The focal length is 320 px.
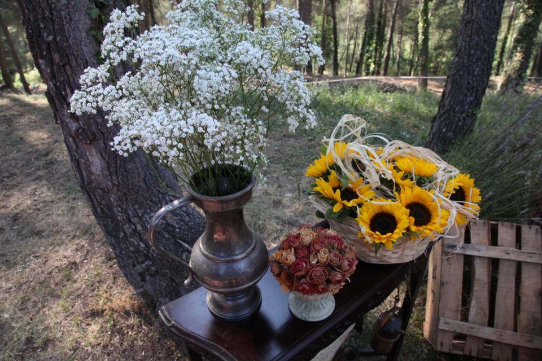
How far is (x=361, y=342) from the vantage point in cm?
220

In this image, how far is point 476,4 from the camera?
3.40 m

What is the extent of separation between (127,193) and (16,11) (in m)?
9.62

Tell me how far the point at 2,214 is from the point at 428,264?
13.5ft

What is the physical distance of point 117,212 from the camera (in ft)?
6.41

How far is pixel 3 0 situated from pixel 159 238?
28.7ft

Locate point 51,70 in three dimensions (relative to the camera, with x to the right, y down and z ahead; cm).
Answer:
(-114, -57, 167)

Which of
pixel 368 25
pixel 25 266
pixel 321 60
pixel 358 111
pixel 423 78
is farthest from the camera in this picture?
pixel 368 25

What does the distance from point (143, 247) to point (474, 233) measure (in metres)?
2.14

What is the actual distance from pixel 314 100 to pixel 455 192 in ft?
17.0

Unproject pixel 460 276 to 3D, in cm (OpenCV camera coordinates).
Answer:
(122, 62, 206)

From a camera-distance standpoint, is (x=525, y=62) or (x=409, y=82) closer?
(x=525, y=62)

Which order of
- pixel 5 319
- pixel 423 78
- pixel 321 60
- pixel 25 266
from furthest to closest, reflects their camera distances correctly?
pixel 423 78
pixel 25 266
pixel 5 319
pixel 321 60

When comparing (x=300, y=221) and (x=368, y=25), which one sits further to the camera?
(x=368, y=25)

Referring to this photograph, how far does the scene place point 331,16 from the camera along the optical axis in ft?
49.1

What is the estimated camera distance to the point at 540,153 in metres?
2.21

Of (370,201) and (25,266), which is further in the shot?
(25,266)

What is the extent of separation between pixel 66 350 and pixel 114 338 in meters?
0.28

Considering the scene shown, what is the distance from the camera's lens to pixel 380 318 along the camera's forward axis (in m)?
1.58

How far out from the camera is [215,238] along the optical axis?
1.06 m

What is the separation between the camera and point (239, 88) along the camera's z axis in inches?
42.1

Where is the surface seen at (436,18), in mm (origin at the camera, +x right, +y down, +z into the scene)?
(7814, -7653, 15195)

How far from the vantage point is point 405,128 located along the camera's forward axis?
17.6ft
